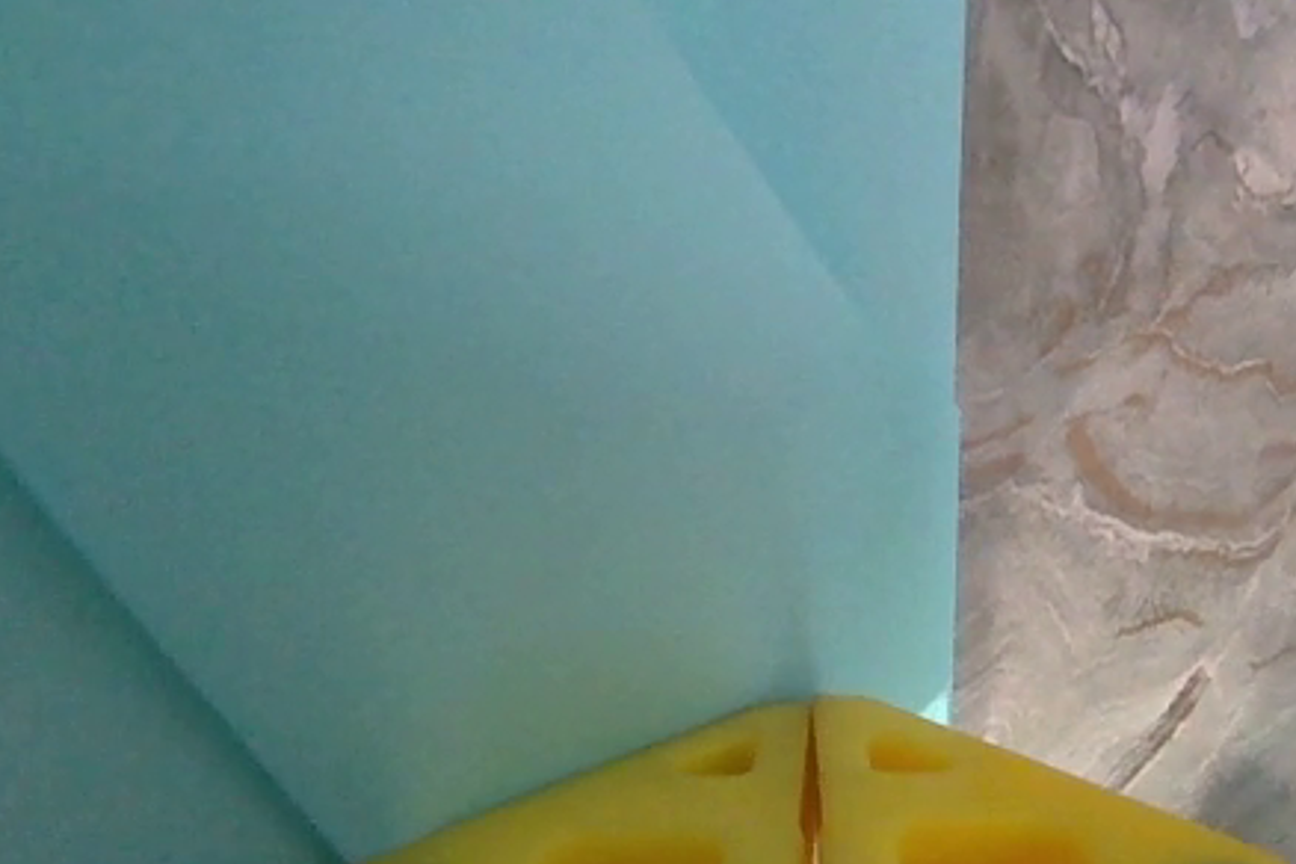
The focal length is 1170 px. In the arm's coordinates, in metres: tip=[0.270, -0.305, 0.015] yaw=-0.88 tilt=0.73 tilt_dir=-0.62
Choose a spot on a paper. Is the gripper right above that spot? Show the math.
Paper: pixel (415, 205)
Spot straight below the gripper: (795, 757)
Gap right in the picture ≈ -0.027 m
Gap up in the picture ≈ 0.049 m
Picture right, in the arm's axes = (cos(yaw), sin(yaw)) = (cos(-0.88), sin(-0.88)) = (0.637, -0.771)
Picture up, in the arm's axes = (-sin(yaw), cos(yaw)) = (0.771, 0.637)
Move = gap right × picture right + gap up × picture up = -0.027 × (0.637, -0.771) + 0.049 × (0.771, 0.637) = (0.021, 0.052) m
New position = tip + move = (0.270, -0.305) + (0.021, 0.052) = (0.291, -0.253) m
Length of the move = √(0.021² + 0.052²) = 0.056 m
Lined up (within 0.02 m)? 0.056 ≥ 0.02, so no
